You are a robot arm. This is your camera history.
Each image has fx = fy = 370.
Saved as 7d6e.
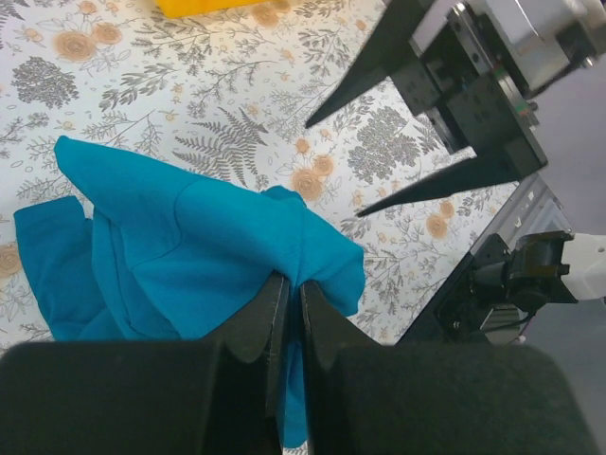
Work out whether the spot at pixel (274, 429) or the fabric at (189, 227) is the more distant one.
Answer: The fabric at (189, 227)
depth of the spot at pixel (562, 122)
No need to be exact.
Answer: 616 mm
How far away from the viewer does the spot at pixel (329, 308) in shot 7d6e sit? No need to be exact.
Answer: 100 mm
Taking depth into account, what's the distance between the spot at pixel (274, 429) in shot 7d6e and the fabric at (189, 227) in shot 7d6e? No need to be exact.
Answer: 84 mm
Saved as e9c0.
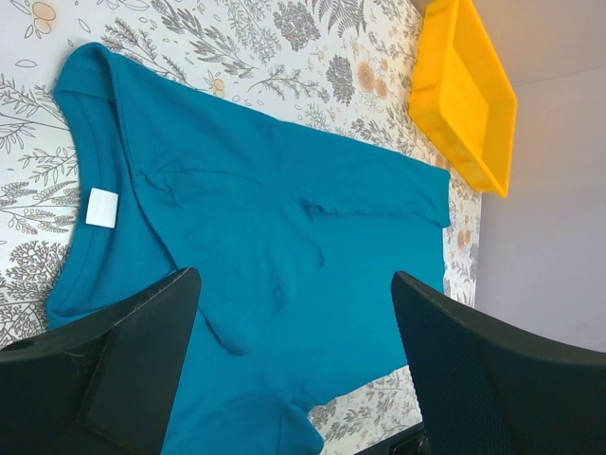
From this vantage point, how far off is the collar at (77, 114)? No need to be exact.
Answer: 256 mm
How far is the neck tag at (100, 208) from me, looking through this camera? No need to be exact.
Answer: 265 mm
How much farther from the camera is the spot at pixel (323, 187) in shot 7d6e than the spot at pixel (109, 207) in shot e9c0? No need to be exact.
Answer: 232 mm
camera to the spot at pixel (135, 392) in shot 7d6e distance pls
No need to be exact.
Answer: 30 mm
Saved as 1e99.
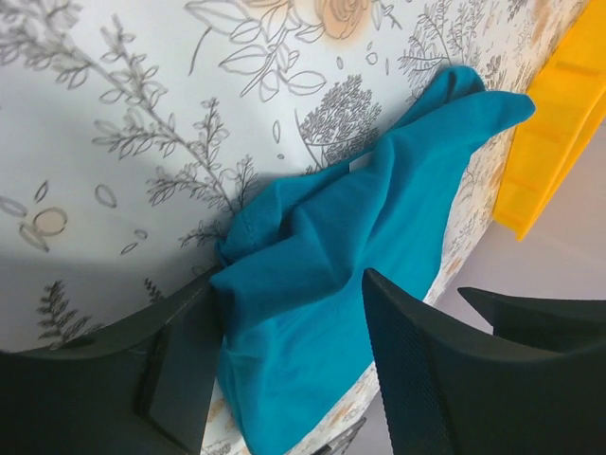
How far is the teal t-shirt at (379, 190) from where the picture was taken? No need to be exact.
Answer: 163 mm
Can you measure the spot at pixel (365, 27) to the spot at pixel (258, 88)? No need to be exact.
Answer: 56 mm
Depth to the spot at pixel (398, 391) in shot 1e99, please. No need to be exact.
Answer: 94 mm
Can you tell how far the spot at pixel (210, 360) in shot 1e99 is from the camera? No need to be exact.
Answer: 123 mm
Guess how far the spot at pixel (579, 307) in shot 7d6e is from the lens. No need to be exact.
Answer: 652 mm
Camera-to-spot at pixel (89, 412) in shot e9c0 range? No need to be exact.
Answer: 72 mm
